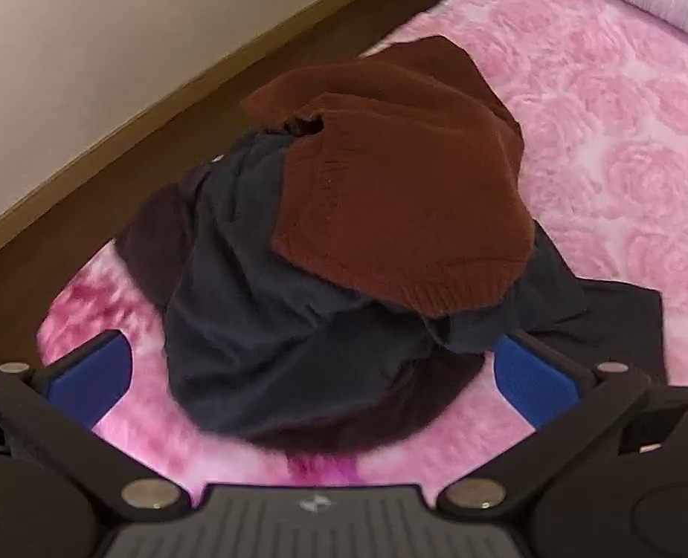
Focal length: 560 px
1. Distance of the dark navy garment located at column 281, row 329 from the lens?
36.8 centimeters.
2. Give me the direct distance from the rust-brown knit sweater located at column 400, row 203 to the pink rose-patterned blanket located at column 660, row 173.
36.6 centimeters.
3. dist the spot at pixel column 24, row 119 to the dark navy garment located at column 281, row 329?
101.0 centimeters.
4. What's the straight distance from the spot at pixel column 428, row 393 over to the spot at pixel column 198, row 122?
117.9 centimeters.
5. Please identify which of the spot at pixel column 161, row 279 and the spot at pixel column 428, row 393 is nearest the camera.
The spot at pixel column 428, row 393.
6. The pink rose-patterned blanket located at column 660, row 173 — depth?
54.0 centimeters.
7. For this image, determine the depth of the rust-brown knit sweater located at column 400, row 203.
37.1 centimeters.
8. Judging by depth only, is the spot at pixel column 24, row 119 nearer to the viewer than the spot at pixel column 245, row 17?
Yes.
